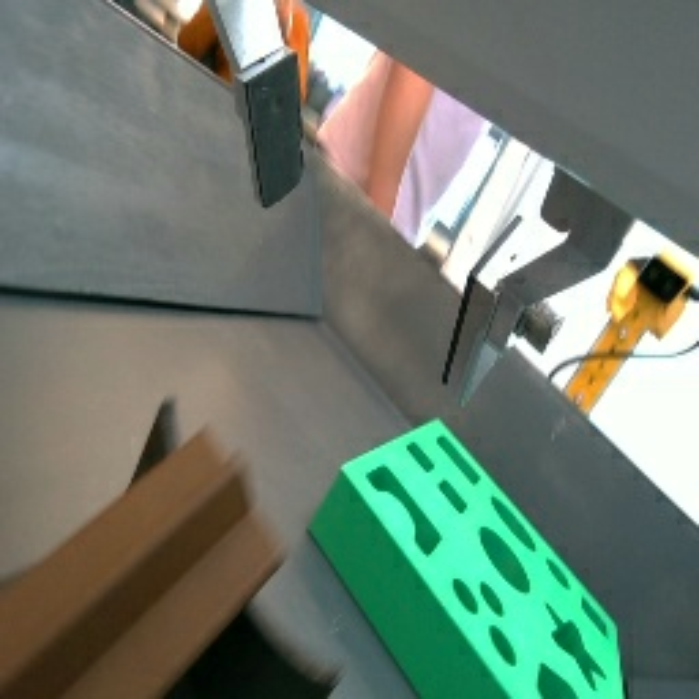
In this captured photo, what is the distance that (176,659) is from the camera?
13.3 centimetres

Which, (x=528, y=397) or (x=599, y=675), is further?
(x=528, y=397)

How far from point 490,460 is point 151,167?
0.458 m

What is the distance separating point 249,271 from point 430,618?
354 mm

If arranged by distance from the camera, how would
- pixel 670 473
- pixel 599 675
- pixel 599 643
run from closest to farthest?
pixel 599 675 → pixel 599 643 → pixel 670 473

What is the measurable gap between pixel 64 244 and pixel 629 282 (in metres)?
0.605

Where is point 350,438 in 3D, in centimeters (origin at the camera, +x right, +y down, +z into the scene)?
(1.0, 7.2, 46.0)

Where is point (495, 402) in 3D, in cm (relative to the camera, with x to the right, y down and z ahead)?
(19.7, 5.1, 54.4)

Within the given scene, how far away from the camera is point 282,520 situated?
313 millimetres

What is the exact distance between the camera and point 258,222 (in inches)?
21.06

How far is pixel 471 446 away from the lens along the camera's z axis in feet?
1.804

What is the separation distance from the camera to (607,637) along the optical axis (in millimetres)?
387

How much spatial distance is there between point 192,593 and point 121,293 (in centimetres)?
27.7

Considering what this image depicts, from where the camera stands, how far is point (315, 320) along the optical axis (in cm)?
62.8

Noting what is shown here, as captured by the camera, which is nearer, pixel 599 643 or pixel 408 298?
pixel 599 643

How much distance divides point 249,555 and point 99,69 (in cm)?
36.7

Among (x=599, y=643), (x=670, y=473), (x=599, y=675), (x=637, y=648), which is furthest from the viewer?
(x=670, y=473)

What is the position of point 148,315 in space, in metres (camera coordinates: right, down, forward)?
(-0.174, -0.023, 0.382)

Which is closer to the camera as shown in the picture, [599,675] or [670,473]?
[599,675]

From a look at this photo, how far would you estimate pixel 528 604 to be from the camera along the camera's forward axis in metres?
0.336

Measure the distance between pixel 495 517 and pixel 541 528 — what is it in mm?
137

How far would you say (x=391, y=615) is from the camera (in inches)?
11.34

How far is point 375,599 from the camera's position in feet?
0.965
